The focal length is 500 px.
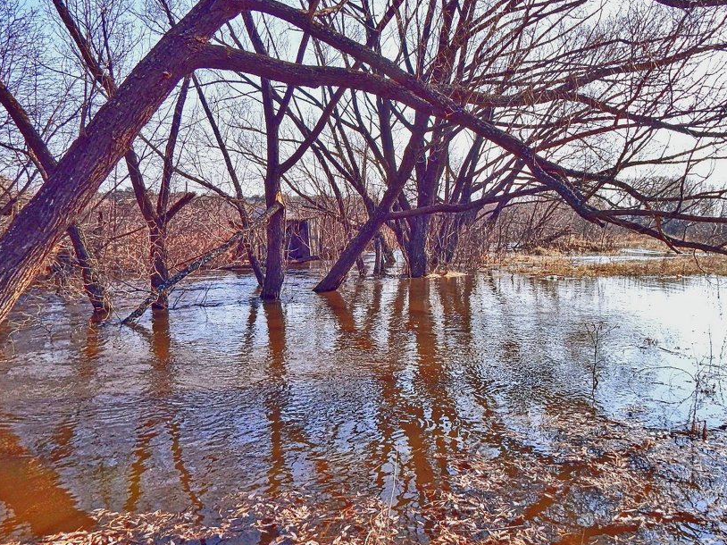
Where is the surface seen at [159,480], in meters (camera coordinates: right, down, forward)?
(-1.43, 1.46, 3.57)

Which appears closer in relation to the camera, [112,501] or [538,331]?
[112,501]

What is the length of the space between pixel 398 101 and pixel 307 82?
1148 mm

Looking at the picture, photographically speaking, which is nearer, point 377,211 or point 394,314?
point 394,314

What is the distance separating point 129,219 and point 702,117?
1106cm

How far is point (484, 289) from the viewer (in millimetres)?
14349

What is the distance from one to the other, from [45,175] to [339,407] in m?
6.59

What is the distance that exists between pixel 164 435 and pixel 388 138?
12.0 m

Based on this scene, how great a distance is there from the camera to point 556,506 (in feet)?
10.2

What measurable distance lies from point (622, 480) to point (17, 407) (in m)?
5.53

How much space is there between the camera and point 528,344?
24.9 feet

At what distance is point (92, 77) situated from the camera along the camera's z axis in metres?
8.93

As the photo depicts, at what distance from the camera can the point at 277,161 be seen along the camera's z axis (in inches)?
480

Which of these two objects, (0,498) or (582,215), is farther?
(582,215)

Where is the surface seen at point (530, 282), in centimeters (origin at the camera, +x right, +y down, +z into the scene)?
(541, 34, 1586)

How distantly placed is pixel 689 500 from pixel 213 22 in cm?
640

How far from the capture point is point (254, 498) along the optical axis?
10.8ft

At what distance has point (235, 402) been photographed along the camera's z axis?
5232 mm

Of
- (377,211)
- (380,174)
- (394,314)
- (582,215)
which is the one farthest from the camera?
(380,174)

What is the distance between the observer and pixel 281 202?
40.9 feet

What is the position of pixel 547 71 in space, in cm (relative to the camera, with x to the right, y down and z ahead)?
(300, -328, 808)

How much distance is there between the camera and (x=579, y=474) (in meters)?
3.50

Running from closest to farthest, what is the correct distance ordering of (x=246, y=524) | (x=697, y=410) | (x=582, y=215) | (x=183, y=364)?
1. (x=246, y=524)
2. (x=697, y=410)
3. (x=582, y=215)
4. (x=183, y=364)
